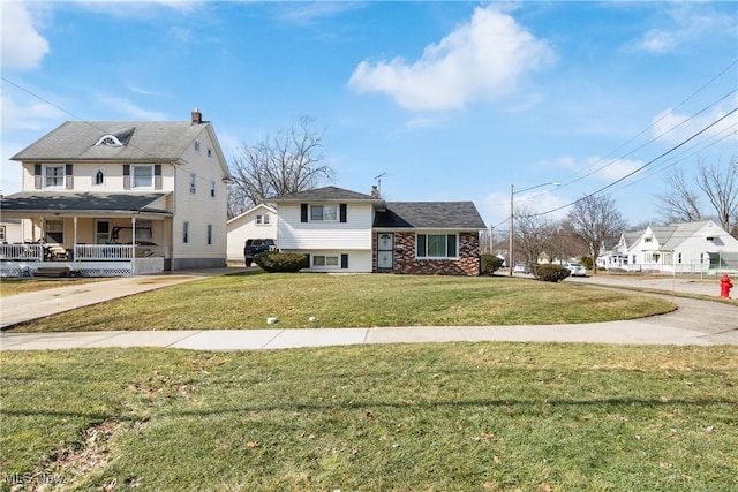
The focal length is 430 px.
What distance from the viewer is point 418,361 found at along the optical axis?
595 centimetres

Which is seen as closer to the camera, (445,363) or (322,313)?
(445,363)

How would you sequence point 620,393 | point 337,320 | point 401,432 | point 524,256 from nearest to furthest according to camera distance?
point 401,432 < point 620,393 < point 337,320 < point 524,256

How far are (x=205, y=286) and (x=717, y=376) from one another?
46.0ft

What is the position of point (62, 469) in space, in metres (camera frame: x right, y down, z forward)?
(-2.36, 1.72, 3.34)

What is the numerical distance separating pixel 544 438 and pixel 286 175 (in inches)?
1767

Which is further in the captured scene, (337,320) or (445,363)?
(337,320)

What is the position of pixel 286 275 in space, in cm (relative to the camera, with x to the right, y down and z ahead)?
(-350, 127, 1842)

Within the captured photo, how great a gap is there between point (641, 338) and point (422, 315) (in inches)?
168

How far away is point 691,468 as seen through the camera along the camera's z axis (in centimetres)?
317

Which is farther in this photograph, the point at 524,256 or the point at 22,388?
the point at 524,256

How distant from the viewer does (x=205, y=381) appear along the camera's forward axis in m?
5.24

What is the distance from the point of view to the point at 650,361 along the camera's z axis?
5.86m

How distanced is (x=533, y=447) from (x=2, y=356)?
7.58 meters

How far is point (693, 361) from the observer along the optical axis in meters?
5.88

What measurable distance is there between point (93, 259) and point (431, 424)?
22491 mm

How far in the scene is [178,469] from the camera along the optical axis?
3236 millimetres

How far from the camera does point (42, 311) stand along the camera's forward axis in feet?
36.1

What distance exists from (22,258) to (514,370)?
2487cm

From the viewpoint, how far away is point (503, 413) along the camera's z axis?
13.5 ft

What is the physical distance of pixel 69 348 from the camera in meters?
7.23

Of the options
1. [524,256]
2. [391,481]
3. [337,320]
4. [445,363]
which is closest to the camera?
[391,481]

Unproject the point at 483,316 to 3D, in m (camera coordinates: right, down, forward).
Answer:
(2.59, 1.59, 9.80)
